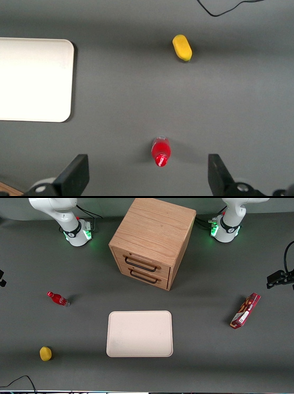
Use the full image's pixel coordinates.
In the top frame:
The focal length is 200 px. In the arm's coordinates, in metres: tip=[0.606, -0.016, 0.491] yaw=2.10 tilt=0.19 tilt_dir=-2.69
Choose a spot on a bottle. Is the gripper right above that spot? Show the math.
Bottle: at (160, 152)
Going straight down, the gripper lands at: (155, 115)
Offset right in the picture ≈ 0.013 m
Offset up in the picture ≈ -0.078 m
Picture right, in the arm's axes = (cos(yaw), sin(yaw)) = (cos(2.10), sin(2.10)) = (-0.505, 0.863)
Picture up, in the arm's axes = (-sin(yaw), cos(yaw)) = (-0.863, -0.505)
Move = offset right × picture right + offset up × picture up = 0.013 × (-0.505, 0.863) + (-0.078) × (-0.863, -0.505) = (0.061, 0.051) m
Goal = tip + move = (0.606, -0.016) + (0.061, 0.051) = (0.667, 0.035) m
Length of the move = √(0.061² + 0.051²) = 0.080 m
Lined up (within 0.02 m)? 0.080 ≥ 0.02, so no
